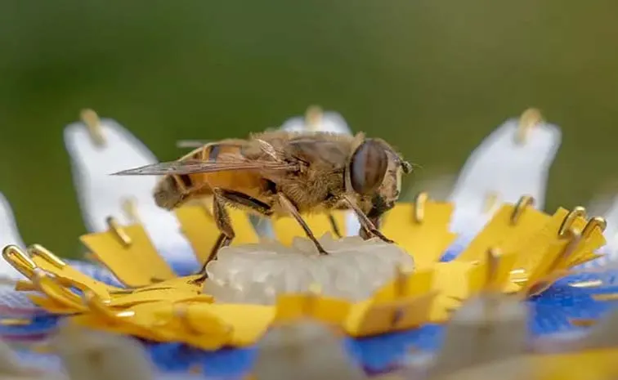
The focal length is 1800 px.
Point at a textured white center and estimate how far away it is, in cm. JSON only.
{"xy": [303, 270], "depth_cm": 8.4}
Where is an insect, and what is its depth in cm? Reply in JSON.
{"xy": [286, 177], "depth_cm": 8.7}
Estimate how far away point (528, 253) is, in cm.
8.9
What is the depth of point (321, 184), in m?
0.087
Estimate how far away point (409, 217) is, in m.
0.098
